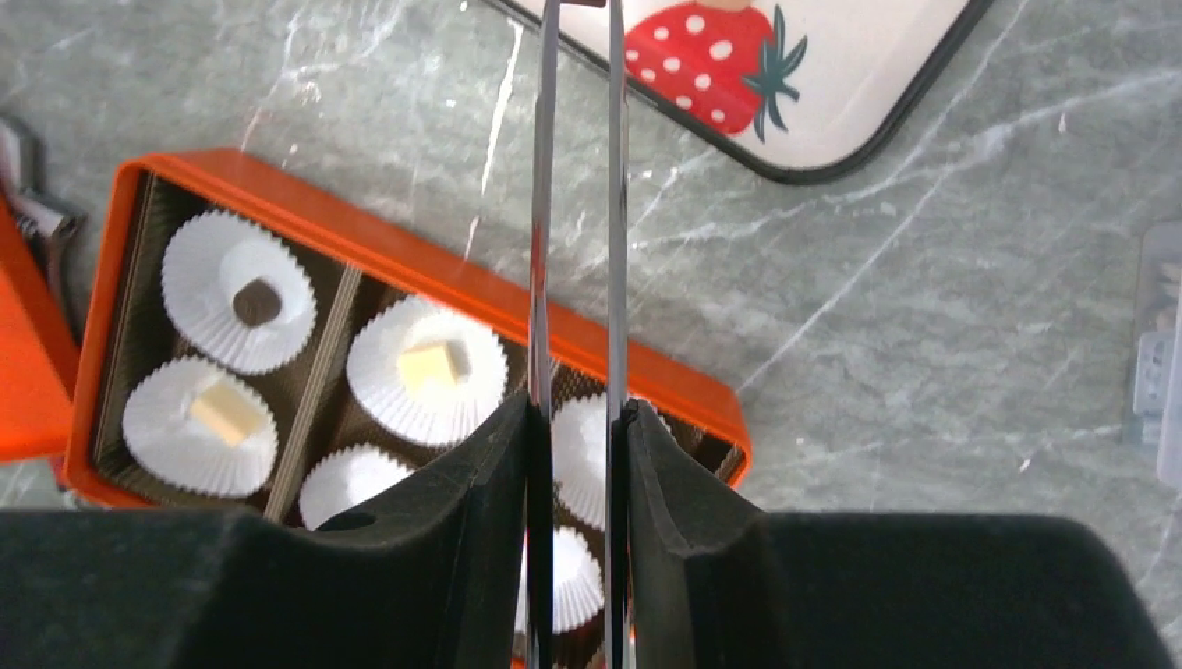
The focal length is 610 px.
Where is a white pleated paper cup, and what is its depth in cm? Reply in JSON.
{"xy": [223, 254], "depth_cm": 32.5}
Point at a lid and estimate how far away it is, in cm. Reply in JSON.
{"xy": [38, 351], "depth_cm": 33.2}
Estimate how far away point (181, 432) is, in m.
0.358
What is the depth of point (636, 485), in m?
0.094
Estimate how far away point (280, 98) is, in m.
0.305
